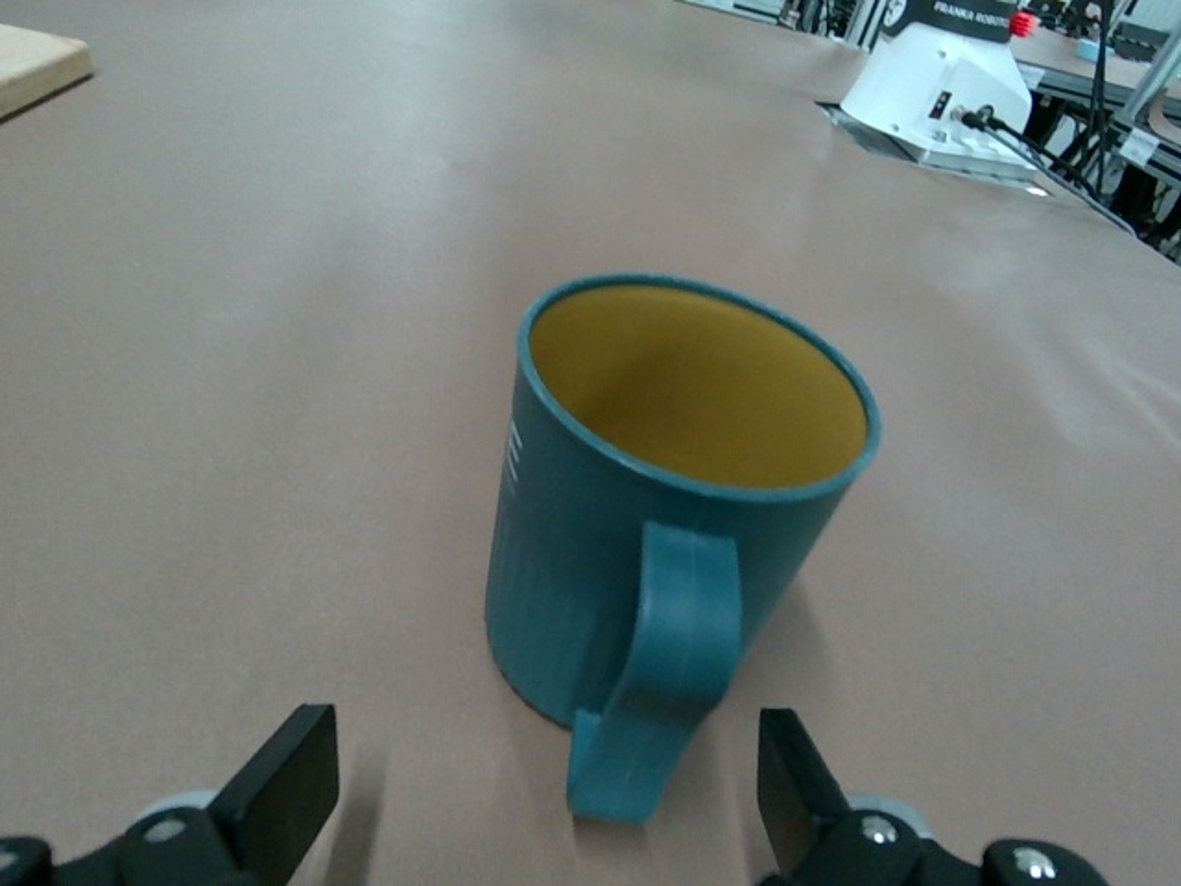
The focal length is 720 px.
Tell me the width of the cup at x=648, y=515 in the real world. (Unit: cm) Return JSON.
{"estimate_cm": 6.8}
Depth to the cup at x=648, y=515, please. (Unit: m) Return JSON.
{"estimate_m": 0.129}
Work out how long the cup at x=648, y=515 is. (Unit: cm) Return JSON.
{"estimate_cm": 11.8}
